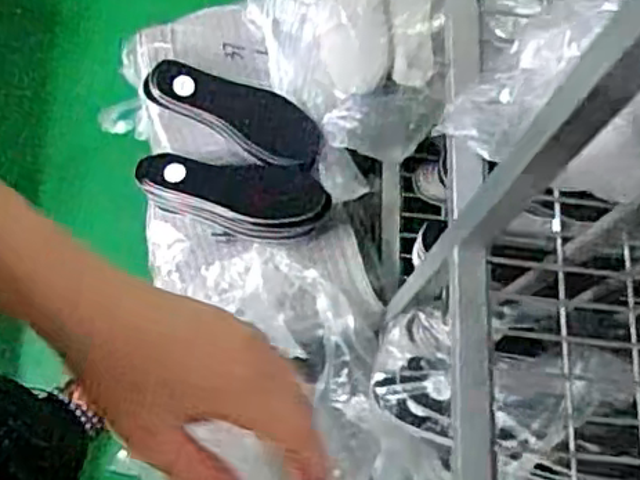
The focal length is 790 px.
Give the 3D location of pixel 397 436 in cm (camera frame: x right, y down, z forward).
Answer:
(7.6, 19.8, 82.3)

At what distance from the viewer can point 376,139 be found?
0.972m

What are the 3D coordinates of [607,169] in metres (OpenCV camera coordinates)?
(0.200, -0.050, 0.575)

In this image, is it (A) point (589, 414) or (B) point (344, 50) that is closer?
(A) point (589, 414)

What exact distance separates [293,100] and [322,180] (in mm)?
119

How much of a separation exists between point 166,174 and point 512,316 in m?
0.461

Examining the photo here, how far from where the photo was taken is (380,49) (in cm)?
93.0

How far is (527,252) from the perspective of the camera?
0.707m

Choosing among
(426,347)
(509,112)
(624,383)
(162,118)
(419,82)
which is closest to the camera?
(509,112)

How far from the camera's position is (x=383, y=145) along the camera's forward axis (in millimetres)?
979

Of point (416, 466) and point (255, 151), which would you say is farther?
point (255, 151)

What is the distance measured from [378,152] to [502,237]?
316 mm

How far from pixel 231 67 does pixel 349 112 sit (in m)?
0.232

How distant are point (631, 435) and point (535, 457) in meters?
0.089

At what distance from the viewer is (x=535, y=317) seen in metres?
0.798

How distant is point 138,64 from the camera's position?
1.040m

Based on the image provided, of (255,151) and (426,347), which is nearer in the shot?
(426,347)

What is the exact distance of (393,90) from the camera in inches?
37.40

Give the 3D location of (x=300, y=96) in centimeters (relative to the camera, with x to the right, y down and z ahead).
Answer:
(-2.7, -19.3, 104.9)

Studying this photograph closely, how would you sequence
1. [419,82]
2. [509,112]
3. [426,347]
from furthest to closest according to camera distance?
[419,82]
[426,347]
[509,112]

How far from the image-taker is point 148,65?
3.408 feet

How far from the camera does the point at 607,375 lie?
76.9cm

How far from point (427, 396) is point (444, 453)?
57 millimetres
